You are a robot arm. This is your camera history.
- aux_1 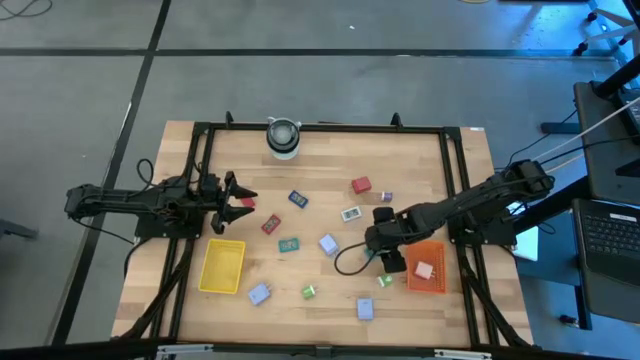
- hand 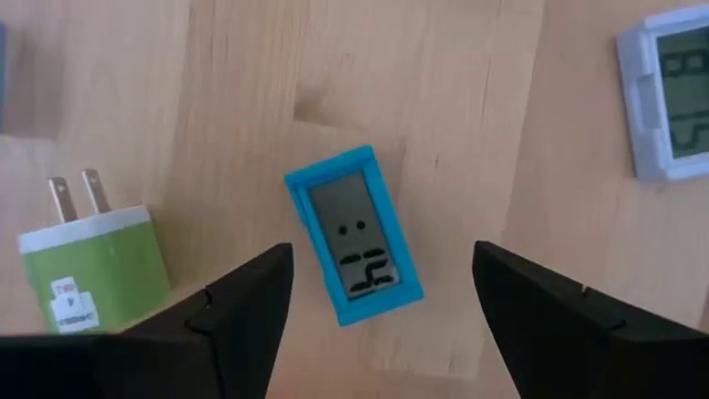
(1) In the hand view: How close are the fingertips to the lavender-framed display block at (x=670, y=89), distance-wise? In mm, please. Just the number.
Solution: 131
